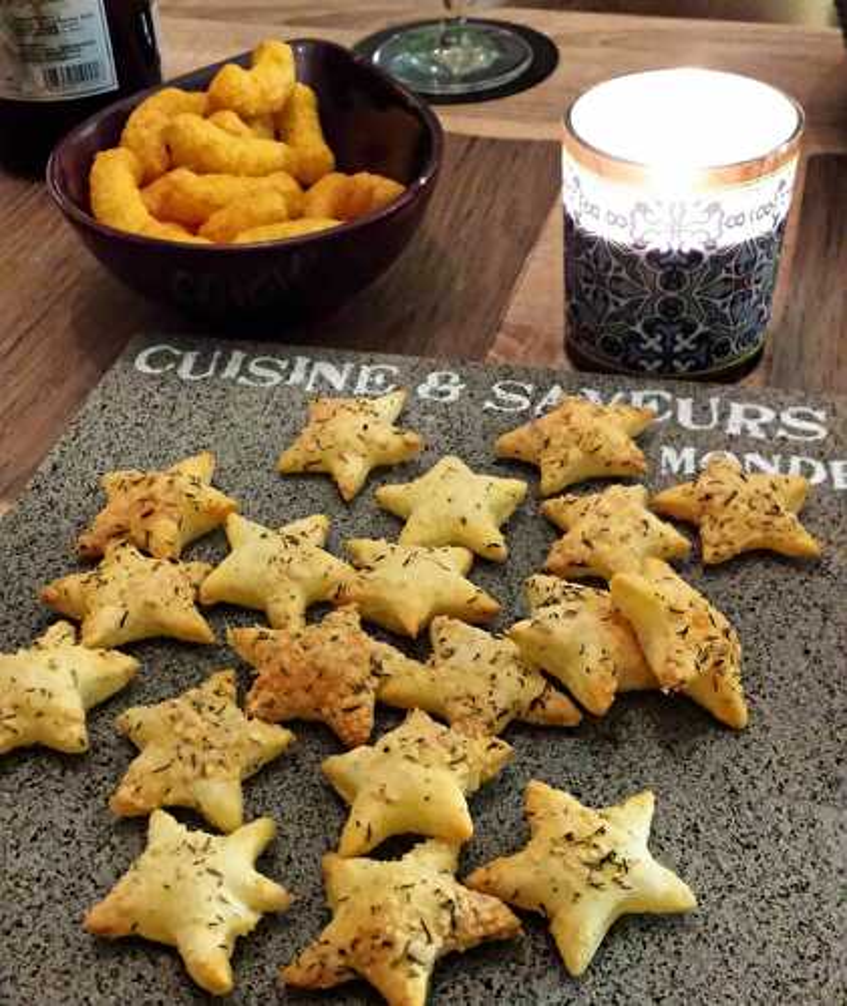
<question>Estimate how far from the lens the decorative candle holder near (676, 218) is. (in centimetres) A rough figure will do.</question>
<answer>The depth of the decorative candle holder near (676, 218) is 64 cm.</answer>
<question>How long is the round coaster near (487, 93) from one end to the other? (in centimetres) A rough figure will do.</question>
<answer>Lengthwise, the round coaster near (487, 93) comes in at around 9 cm.</answer>
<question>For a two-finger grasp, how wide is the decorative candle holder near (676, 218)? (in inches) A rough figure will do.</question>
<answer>The decorative candle holder near (676, 218) is approximately 3 in in width.</answer>
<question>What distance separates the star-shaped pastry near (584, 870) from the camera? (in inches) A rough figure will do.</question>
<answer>The z-distance from the camera to the star-shaped pastry near (584, 870) is 21 in.</answer>
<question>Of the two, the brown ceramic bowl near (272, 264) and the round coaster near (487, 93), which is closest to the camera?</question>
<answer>Weighing the brown ceramic bowl near (272, 264) against the round coaster near (487, 93) for camera distance, the nearer is the brown ceramic bowl.</answer>
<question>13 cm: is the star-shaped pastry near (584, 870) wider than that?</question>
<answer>no</answer>
